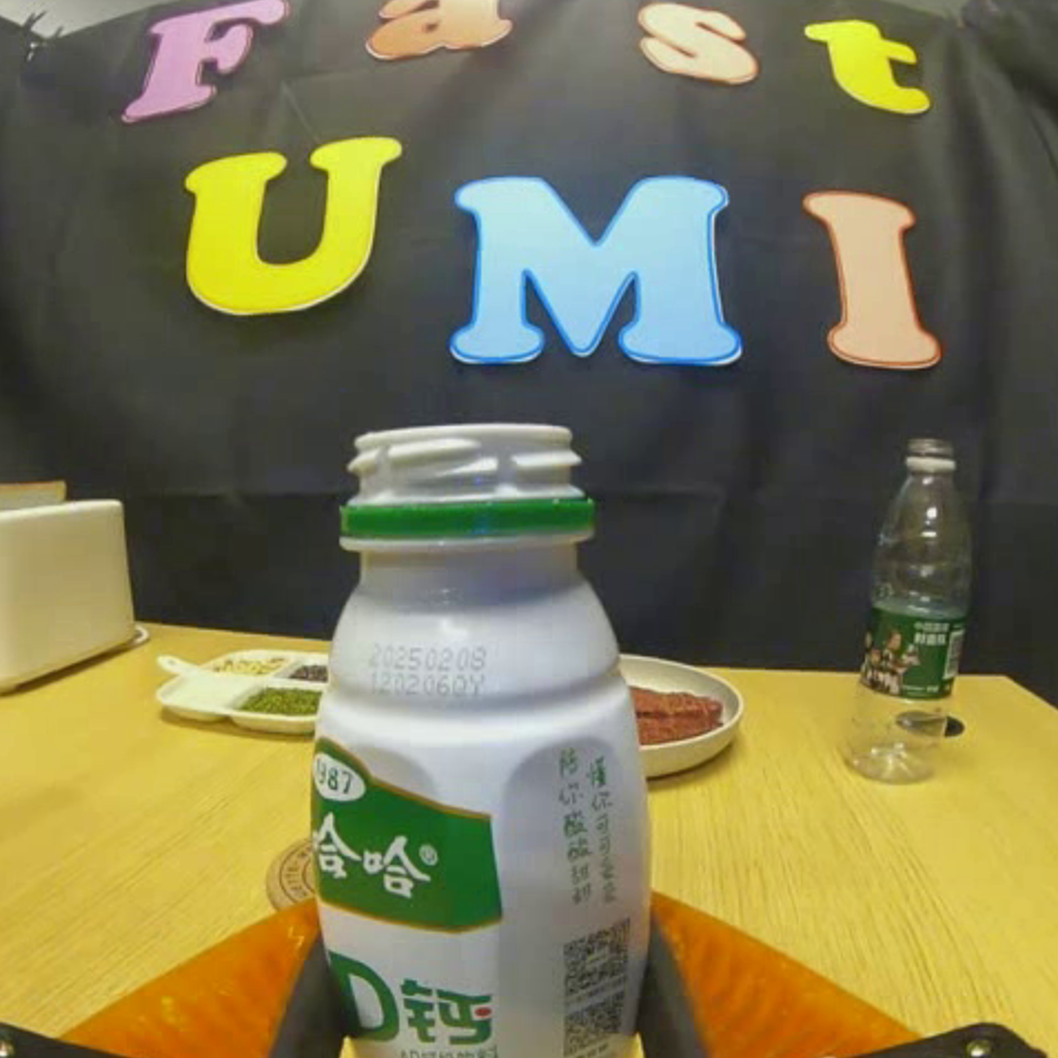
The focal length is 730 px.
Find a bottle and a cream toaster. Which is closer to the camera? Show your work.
Bottle: pixel (475, 724), depth ≈ 9.5 cm
Cream toaster: pixel (23, 606), depth ≈ 52.9 cm
Depths: 9.5 < 52.9
Closer to the camera: bottle
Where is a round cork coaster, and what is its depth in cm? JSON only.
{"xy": [289, 879], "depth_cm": 28.8}
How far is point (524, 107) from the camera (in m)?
0.752
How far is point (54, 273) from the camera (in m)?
0.866
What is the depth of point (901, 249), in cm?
72.9
